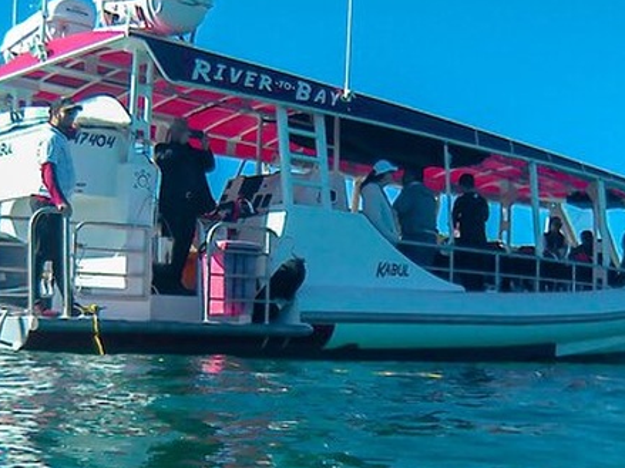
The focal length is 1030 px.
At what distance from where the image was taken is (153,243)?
9589 mm

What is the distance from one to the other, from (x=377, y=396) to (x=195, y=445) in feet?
8.13

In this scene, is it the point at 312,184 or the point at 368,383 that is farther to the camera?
the point at 312,184

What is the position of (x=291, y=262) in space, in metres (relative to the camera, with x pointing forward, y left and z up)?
(9.89, 0.20, -0.27)

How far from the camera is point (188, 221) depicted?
9.88 m

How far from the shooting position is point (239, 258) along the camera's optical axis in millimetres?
9353

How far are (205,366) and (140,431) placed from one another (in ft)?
10.9

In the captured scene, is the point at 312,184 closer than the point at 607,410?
No

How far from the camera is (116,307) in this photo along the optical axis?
933 centimetres

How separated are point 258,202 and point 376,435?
21.8ft

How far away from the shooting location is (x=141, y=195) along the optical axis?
31.1 ft

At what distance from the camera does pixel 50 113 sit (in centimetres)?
910

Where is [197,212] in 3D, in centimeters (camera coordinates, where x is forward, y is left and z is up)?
(988, 108, 20)

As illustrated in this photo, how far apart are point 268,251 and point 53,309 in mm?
2245

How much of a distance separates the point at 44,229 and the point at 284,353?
2.75 m

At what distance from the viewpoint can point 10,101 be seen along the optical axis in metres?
11.6

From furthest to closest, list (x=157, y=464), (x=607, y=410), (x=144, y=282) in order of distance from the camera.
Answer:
(x=144, y=282), (x=607, y=410), (x=157, y=464)

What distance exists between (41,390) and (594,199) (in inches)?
428

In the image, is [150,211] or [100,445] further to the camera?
[150,211]

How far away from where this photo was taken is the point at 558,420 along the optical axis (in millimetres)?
5754

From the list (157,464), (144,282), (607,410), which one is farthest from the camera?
(144,282)

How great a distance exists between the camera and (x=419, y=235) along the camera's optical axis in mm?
11783

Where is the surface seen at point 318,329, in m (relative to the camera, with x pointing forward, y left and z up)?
(9.98, -0.06, -0.92)
